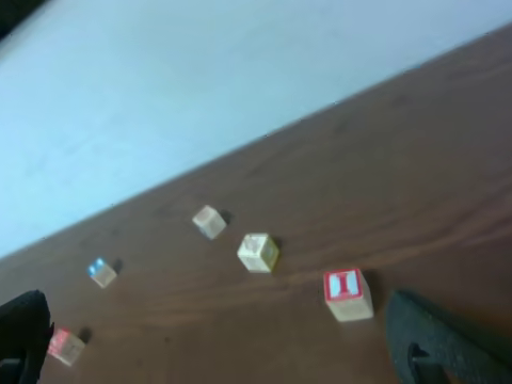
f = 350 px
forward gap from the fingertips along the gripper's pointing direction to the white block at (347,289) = 5.8in
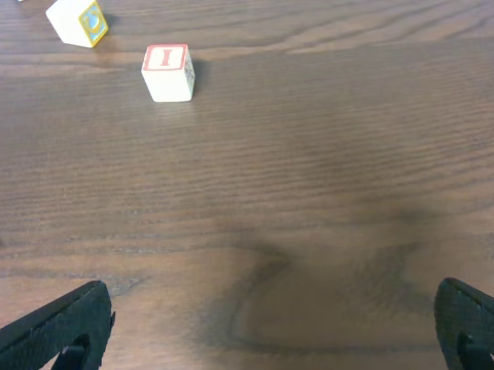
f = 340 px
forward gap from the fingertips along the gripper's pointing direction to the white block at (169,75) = 6.9in
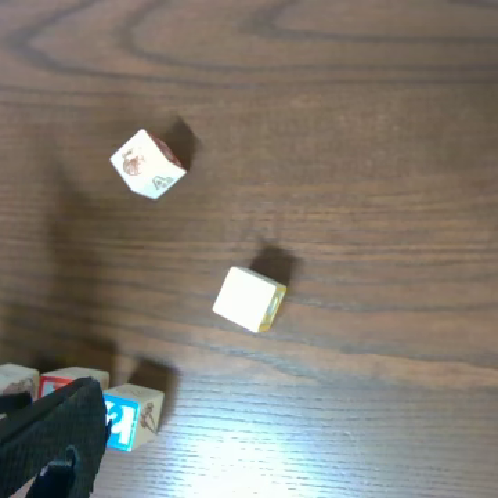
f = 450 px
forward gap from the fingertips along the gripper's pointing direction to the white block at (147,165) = 8.2in
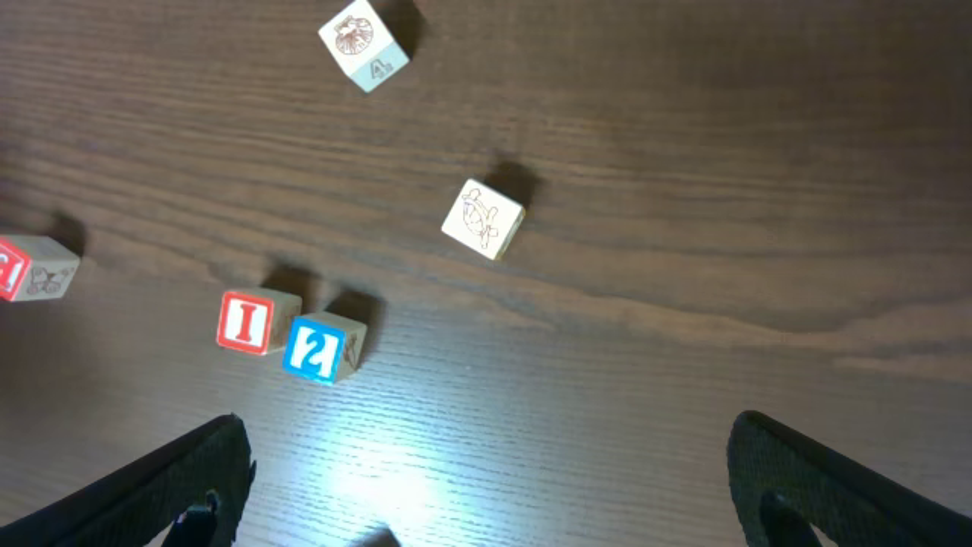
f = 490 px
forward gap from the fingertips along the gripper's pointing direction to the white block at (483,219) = 6.1in
